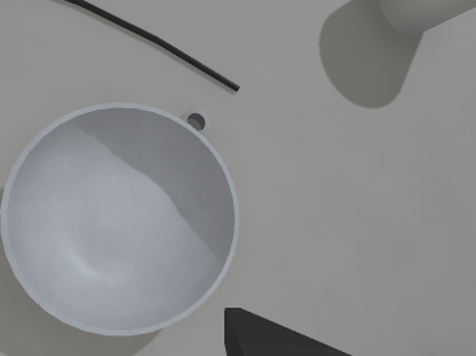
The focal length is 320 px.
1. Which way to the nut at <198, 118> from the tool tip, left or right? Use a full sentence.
Relative to my fingers, the nut at <198, 118> is on my right.
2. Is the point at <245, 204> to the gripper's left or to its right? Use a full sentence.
To reach the point at <245, 204>, the hand has to go right.
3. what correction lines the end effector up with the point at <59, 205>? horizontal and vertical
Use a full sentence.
The in-plane displacement between the gripper axis and the point at <59, 205> amounts to 46 millimeters to the left and 42 millimeters up.
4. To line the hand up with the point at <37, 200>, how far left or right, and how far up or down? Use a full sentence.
Along its own axes, the gripper should go toward the point at <37, 200> by 54 millimeters to the left and 45 millimeters up.
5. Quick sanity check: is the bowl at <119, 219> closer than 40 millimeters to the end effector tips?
no
